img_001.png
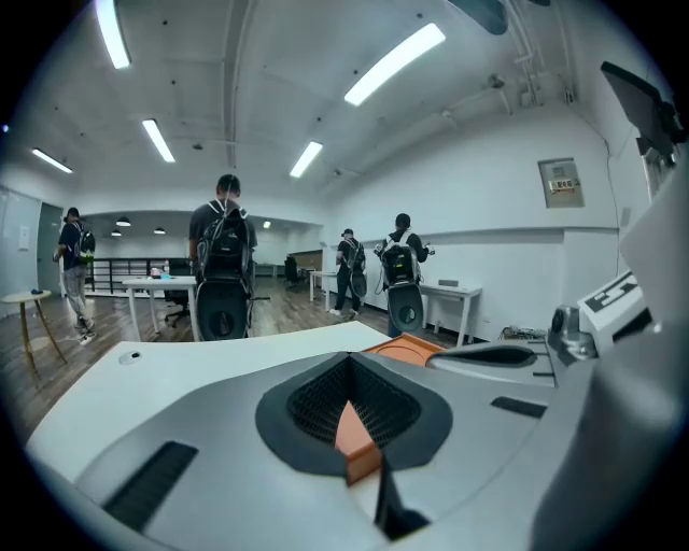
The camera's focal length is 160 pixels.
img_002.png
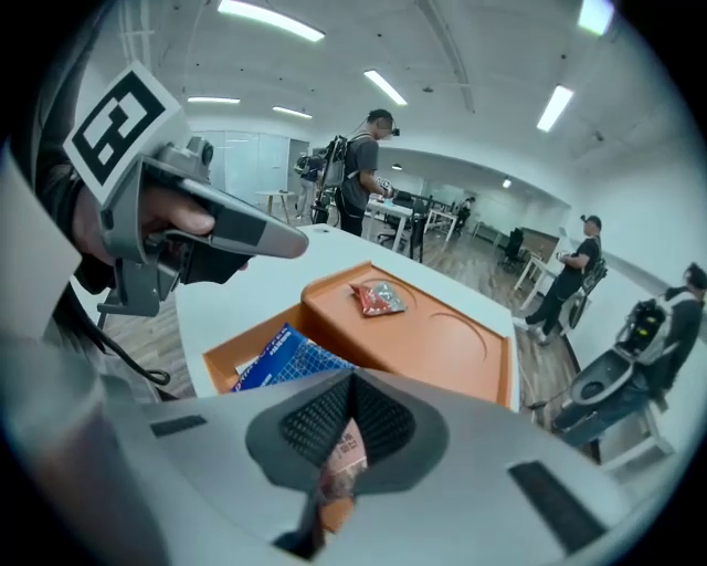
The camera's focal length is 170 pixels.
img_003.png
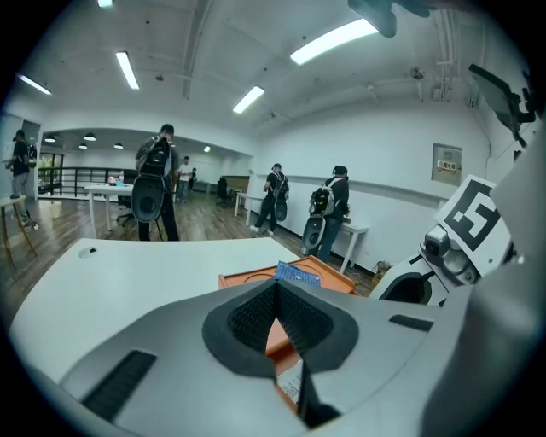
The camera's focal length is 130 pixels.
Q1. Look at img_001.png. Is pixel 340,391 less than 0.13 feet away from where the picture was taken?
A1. no

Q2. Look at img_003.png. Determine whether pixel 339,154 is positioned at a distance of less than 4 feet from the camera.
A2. no

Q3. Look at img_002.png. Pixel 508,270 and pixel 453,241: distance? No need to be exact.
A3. About 6 feet apart.

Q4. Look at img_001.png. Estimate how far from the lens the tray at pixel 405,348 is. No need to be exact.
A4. Somewhere near 1 foot.

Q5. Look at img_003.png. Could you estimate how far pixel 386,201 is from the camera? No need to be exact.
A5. Roughly 5 feet.

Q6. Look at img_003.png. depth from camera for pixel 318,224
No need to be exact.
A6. I'd estimate 5 feet.

